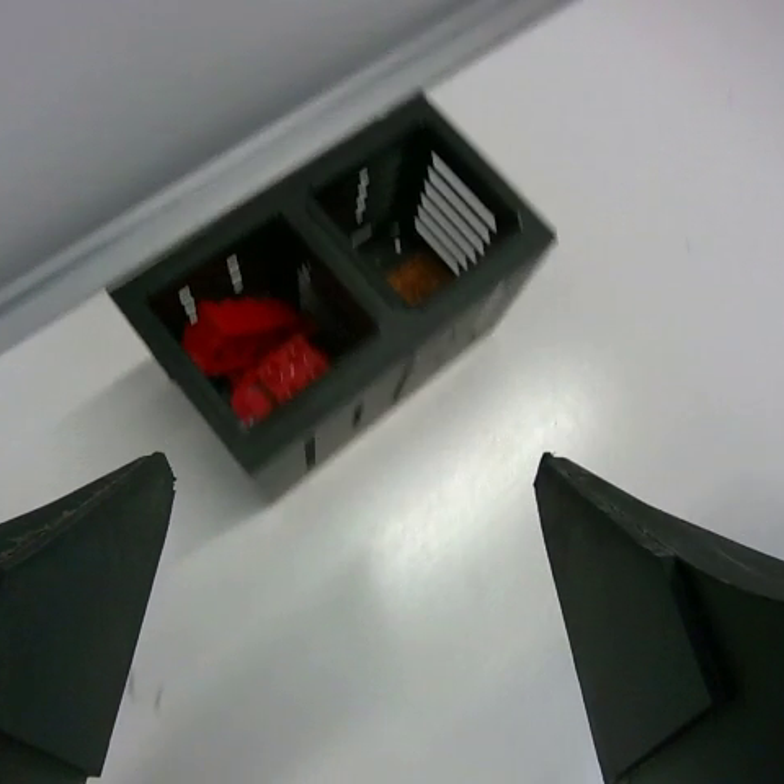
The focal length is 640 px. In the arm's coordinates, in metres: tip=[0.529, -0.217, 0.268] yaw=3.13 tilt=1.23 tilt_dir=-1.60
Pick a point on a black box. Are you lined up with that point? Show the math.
Black box: at (397, 216)
Spot straight below the gripper: (344, 568)
Error right in the image ≈ 0.032 m
Error up in the image ≈ 0.211 m
Image right, in the arm's axes = (cos(yaw), sin(yaw)) = (cos(3.13), sin(3.13)) = (-1.000, 0.012)
Image up, in the arm's axes = (-sin(yaw), cos(yaw)) = (-0.012, -1.000)
Move = error right · image right + error up · image up = 0.032 · (-1.000, 0.012) + 0.211 · (-0.012, -1.000) = (-0.035, -0.211) m
New position = tip + move = (0.529, -0.217) + (-0.035, -0.211) = (0.494, -0.428) m
Length of the move = √((-0.035)² + (-0.211)²) = 0.214 m
Lined up (within 0.02 m)? 0.214 ≥ 0.02, so no
